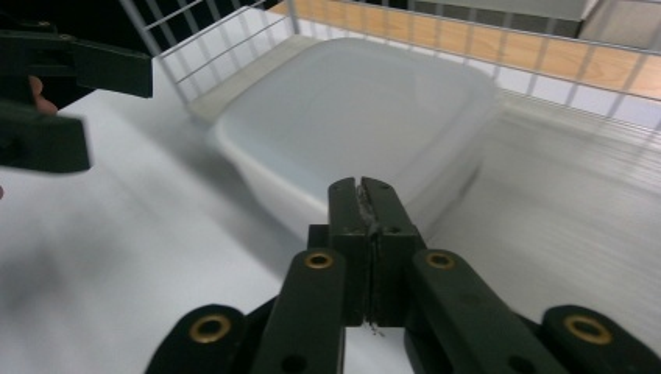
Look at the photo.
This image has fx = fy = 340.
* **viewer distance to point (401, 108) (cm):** 17.2
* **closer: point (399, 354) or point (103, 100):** point (399, 354)
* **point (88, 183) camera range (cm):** 29.8
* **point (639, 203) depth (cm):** 17.8
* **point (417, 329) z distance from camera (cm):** 7.3
